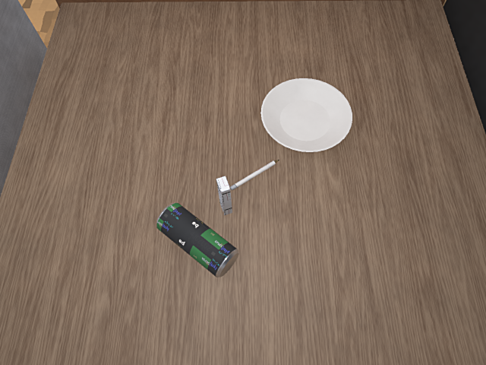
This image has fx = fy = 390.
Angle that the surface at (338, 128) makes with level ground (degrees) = 33
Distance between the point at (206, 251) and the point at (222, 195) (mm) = 88
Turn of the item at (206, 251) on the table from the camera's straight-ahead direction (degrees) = 50
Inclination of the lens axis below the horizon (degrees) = 63
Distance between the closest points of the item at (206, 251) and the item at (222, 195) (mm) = 38
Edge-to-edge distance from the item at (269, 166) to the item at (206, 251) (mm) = 84
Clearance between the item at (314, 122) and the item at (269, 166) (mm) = 27
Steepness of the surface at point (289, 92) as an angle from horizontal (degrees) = 33
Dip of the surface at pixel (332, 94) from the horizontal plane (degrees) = 34
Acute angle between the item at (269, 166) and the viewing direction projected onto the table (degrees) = 57
